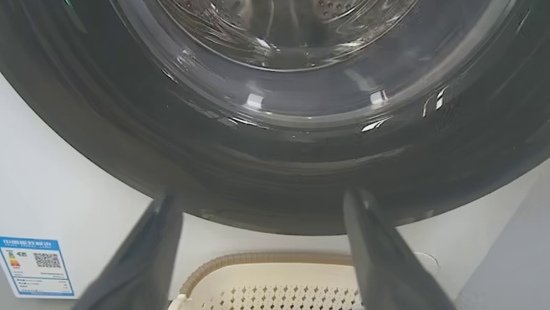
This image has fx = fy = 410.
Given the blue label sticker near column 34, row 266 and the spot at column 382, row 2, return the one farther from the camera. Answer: The blue label sticker near column 34, row 266 lies farther out.
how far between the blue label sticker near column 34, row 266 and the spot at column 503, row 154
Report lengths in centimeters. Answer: They're about 48 centimeters apart.
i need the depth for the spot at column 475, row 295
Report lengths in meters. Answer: 0.61 meters or so.
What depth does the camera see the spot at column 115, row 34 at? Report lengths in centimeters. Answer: That's 30 centimeters.
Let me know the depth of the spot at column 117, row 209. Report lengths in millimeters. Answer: Roughly 411 millimeters.
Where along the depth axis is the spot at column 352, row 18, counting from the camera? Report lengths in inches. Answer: Depth: 14 inches.
